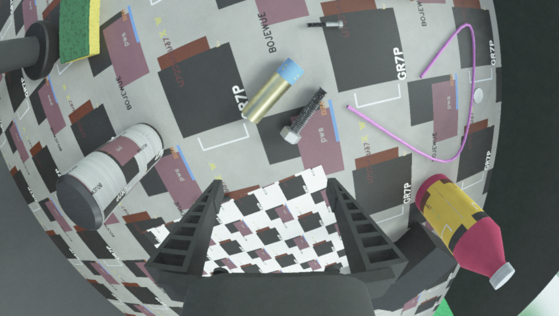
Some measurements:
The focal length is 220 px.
Q: whats the distance gripper tips -> the sheet of paper near column 273, row 229
In millimetres, please. No need to be exact. Tell me briefly.
A: Close to 185 mm.
Q: how far from the can near column 108, row 175 are the gripper tips right now
In millimetres, please. No need to be exact. Tell me briefly.
A: The gap is 133 mm.
Q: How far in front of the tool tip does the battery near column 272, row 91 sit along the tool axis, ignoring sideways offset, in millimetres? No need to be exact. Tell me briefly.
A: 97 mm forward.
